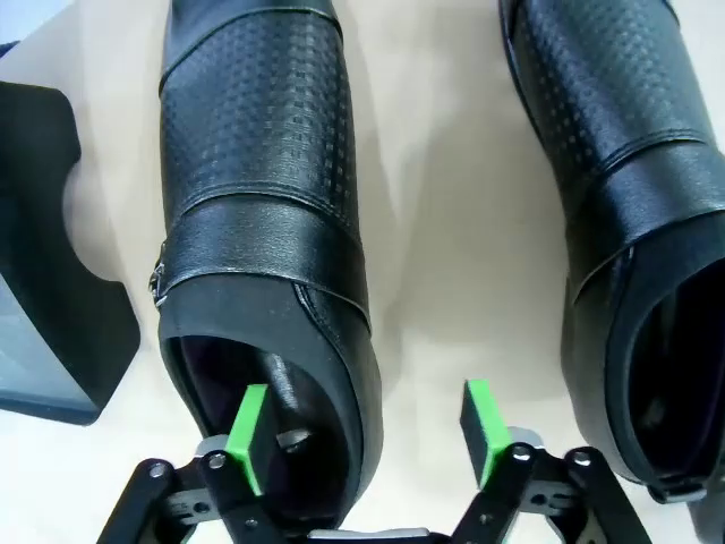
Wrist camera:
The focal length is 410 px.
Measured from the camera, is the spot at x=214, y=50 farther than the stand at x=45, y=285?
No
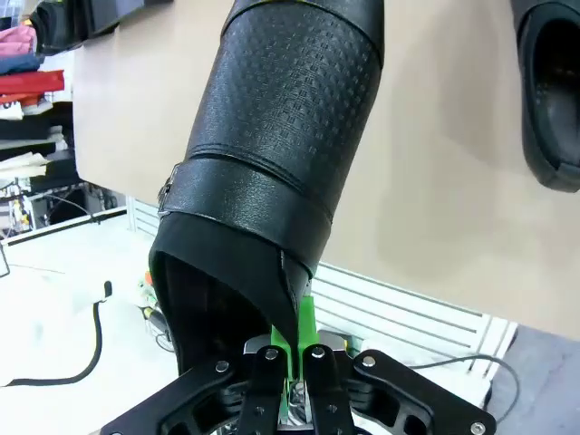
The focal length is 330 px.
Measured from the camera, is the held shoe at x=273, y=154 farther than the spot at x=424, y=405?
Yes
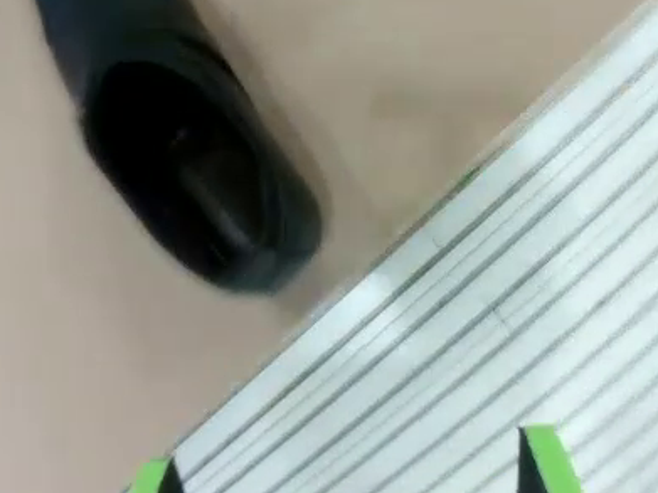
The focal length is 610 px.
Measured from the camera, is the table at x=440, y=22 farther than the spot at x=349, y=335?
No
